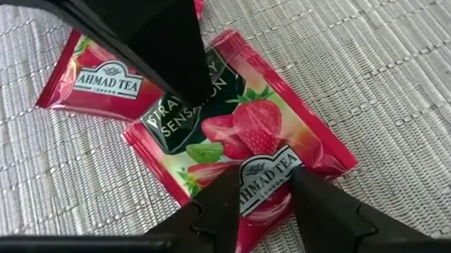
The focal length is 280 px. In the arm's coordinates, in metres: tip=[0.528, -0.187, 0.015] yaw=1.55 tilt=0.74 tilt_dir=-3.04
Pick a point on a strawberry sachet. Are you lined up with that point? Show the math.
Strawberry sachet: pixel (245, 140)
Spot straight below the gripper: (272, 182)
Offset right in the picture ≈ -0.010 m
Offset up in the picture ≈ 0.015 m
Picture right, in the arm's axes = (cos(yaw), sin(yaw)) = (cos(1.55), sin(1.55)) = (0.021, 1.000)
Picture up, in the arm's axes = (-sin(yaw), cos(yaw)) = (-1.000, 0.021)
Move = offset right · picture right + offset up · picture up = -0.010 · (0.021, 1.000) + 0.015 · (-1.000, 0.021) = (-0.015, -0.010) m
Target = tip + move = (0.528, -0.187) + (-0.015, -0.010) = (0.513, -0.197) m
Distance to move = √((-0.015)² + (-0.010)²) = 0.018 m
Lined up (within 0.02 m)? 0.018 < 0.02, so yes
